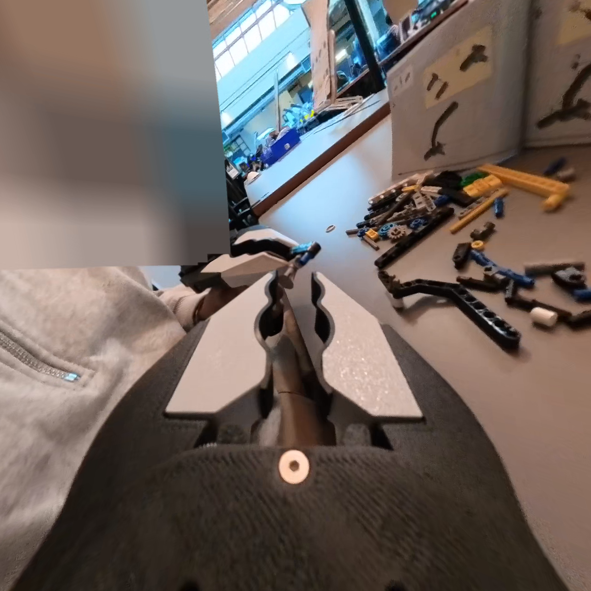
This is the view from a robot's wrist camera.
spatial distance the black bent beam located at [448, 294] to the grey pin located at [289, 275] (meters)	0.107
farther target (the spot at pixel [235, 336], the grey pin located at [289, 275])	grey pin located at [289, 275]
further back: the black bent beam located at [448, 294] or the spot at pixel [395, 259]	spot at pixel [395, 259]
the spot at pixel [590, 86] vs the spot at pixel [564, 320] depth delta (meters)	0.059
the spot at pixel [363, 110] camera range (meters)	0.962
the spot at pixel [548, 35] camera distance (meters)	0.191
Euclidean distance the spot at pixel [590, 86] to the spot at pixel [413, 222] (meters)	0.142
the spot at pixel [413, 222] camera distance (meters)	0.250
